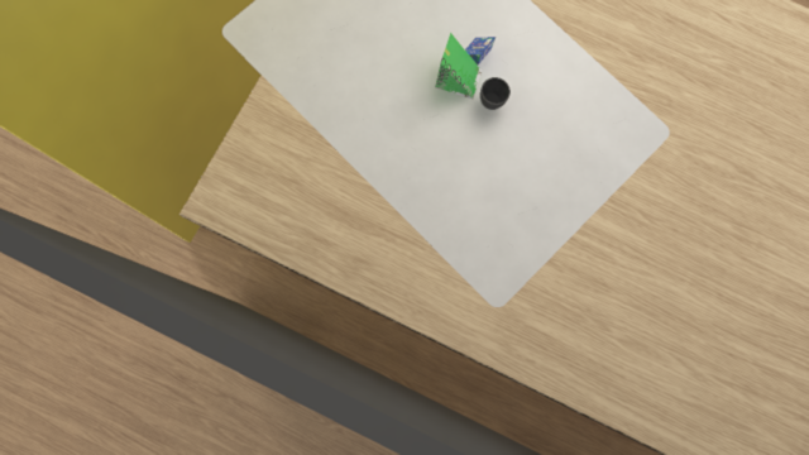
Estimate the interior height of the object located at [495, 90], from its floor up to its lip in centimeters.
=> About 3.9 centimetres
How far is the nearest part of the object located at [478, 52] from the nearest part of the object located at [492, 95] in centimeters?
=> About 4.3 centimetres
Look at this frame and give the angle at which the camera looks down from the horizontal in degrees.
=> About 78 degrees
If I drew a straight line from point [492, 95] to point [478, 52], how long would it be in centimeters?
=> About 7.5 centimetres
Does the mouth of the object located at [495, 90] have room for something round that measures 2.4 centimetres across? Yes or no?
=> Yes
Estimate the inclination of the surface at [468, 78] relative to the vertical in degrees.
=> About 37 degrees
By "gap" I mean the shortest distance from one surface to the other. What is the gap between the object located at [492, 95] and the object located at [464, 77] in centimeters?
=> About 1.4 centimetres
